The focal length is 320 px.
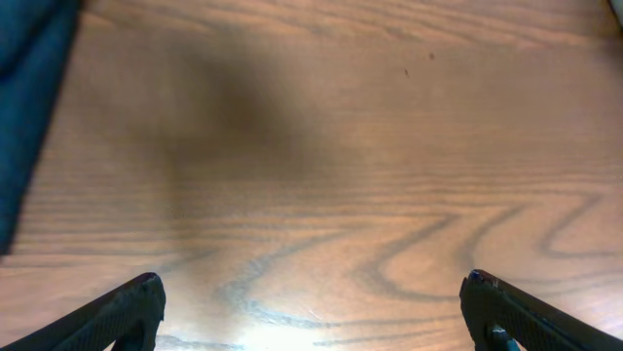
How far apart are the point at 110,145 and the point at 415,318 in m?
0.28

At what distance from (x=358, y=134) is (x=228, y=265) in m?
0.16

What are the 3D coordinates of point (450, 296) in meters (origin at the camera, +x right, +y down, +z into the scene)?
(0.122, 0.108, 0.281)

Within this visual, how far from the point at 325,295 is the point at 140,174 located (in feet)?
0.56

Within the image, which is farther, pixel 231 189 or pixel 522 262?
pixel 522 262

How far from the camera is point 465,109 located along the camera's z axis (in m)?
0.32

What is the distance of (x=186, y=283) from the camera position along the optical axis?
228mm

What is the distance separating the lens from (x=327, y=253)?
0.849ft

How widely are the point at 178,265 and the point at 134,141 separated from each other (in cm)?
9.7

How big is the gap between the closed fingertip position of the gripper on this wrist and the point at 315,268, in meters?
0.16

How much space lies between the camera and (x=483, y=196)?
0.31 metres

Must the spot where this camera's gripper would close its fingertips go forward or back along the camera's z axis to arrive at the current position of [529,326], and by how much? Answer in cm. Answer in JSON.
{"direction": "back", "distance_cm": 2.9}

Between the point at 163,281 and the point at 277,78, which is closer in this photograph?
the point at 163,281

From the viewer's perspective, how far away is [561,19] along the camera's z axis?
38.7cm

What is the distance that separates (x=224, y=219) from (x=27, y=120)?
0.14m

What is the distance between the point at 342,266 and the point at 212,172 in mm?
129

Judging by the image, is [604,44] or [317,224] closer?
[317,224]

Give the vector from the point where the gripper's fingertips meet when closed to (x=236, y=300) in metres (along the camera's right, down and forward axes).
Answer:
(-0.057, 0.059, 0.139)

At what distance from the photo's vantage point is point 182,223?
0.23 metres

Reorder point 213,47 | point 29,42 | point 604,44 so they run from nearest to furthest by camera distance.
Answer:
point 29,42, point 213,47, point 604,44

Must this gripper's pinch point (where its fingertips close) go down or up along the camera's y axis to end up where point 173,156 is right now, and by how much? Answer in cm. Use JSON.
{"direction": "up", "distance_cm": 4.9}

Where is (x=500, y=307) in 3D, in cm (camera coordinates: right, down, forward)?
(4.5, 3.2, 7.6)

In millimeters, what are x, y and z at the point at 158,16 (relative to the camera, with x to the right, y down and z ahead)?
(-127, -130, 256)

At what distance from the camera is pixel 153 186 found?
0.23 m

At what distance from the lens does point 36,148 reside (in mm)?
213

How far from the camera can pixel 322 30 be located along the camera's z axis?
0.963 ft

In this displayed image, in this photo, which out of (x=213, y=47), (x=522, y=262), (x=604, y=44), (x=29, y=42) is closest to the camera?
(x=29, y=42)
